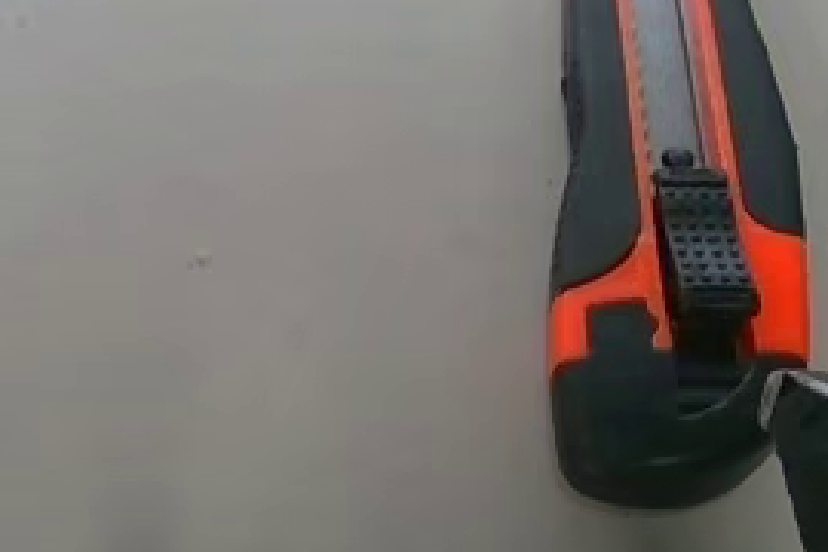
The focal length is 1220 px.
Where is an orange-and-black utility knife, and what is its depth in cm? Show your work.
Pixel: (682, 249)
Endpoints: (571, 157), (795, 157)
Apparent size = 795 - 571 = 224 px
Real size ≈ 3.1 cm
Distance = focal length × real size / apparent size = 1220 × 3.1 / 224 = 16.9 cm
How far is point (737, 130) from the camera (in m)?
0.172
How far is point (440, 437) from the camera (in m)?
0.168
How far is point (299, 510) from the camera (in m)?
0.165
